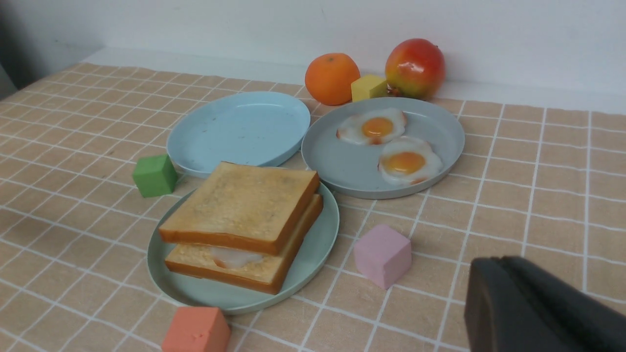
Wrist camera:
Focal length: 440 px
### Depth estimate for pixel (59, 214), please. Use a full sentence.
In this image, the depth of pixel (59, 214) is roughly 51.9 cm.

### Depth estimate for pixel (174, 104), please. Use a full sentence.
In this image, the depth of pixel (174, 104) is roughly 69.0 cm.

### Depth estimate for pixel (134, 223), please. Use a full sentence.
In this image, the depth of pixel (134, 223) is roughly 48.9 cm.

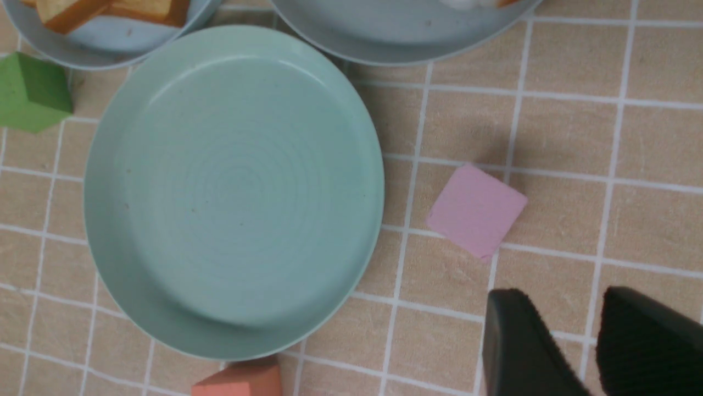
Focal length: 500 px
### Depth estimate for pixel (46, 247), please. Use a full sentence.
In this image, the depth of pixel (46, 247) is roughly 33.3 cm.

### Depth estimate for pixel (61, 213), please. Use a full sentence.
In this image, the depth of pixel (61, 213) is roughly 33.1 cm.

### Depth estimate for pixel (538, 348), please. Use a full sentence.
In this image, the depth of pixel (538, 348) is roughly 9.0 cm.

